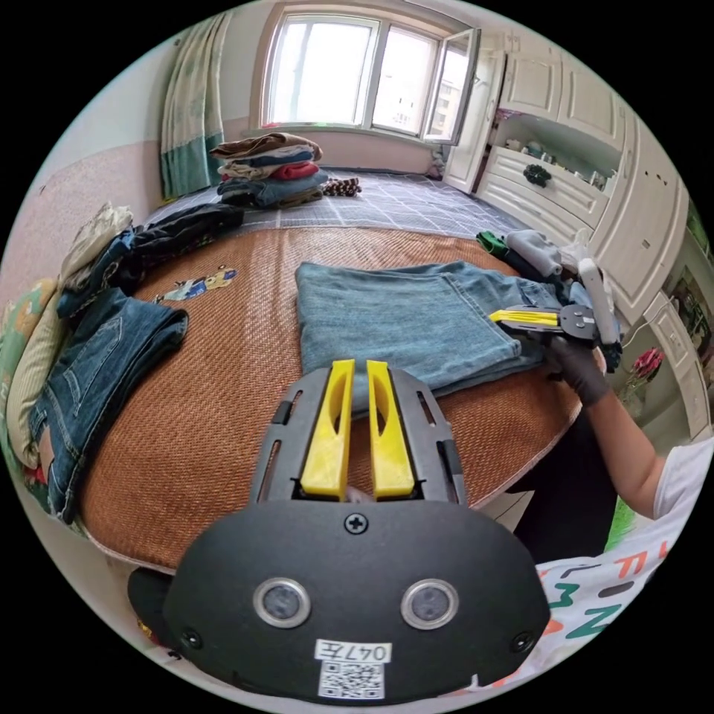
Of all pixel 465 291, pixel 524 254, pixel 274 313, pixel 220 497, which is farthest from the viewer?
pixel 524 254

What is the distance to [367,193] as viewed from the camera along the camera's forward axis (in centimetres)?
112.8

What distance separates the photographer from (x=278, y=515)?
4.8cm

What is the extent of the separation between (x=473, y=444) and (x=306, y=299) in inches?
13.93

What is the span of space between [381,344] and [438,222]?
3.335ft

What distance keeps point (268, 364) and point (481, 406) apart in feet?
1.135

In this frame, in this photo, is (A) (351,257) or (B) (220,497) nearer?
(B) (220,497)

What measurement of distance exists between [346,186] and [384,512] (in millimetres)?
1412

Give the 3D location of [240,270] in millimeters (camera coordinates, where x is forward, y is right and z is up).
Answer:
(437, -293, 224)

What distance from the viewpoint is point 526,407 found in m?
0.324

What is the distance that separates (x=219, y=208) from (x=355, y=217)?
0.531 m

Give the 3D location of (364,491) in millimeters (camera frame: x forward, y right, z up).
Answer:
(212, 6, -149)

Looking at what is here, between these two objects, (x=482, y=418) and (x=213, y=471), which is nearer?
(x=213, y=471)

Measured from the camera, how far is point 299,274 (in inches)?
14.67

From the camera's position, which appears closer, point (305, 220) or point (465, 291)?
point (465, 291)

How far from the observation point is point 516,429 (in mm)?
297

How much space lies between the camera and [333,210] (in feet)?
2.567

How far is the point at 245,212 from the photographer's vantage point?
687mm

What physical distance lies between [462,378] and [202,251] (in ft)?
2.556

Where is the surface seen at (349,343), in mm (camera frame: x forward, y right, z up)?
(304, -16, 27)

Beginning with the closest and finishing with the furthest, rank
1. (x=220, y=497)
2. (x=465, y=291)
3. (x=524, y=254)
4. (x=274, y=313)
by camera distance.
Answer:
1. (x=220, y=497)
2. (x=274, y=313)
3. (x=465, y=291)
4. (x=524, y=254)

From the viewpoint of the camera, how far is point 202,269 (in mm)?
437

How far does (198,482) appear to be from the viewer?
0.179m
